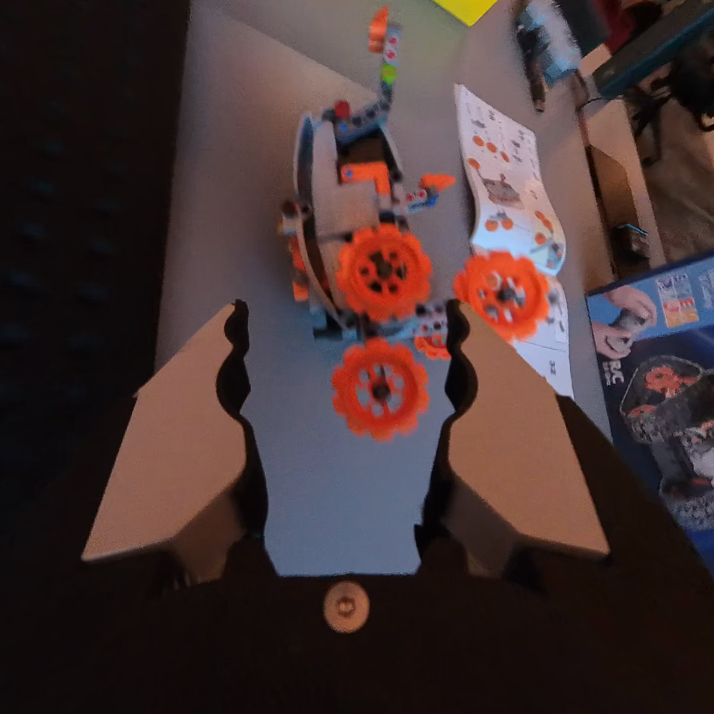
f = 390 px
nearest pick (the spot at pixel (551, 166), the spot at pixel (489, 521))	The spot at pixel (489, 521)
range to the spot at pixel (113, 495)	6.9 cm
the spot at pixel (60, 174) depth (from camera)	16.6 cm
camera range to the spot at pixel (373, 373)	15.7 cm
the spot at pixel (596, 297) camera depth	41.9 cm
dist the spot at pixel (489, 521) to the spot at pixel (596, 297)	43.5 cm
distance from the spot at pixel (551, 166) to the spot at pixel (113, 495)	53.8 cm
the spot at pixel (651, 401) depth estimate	36.9 cm
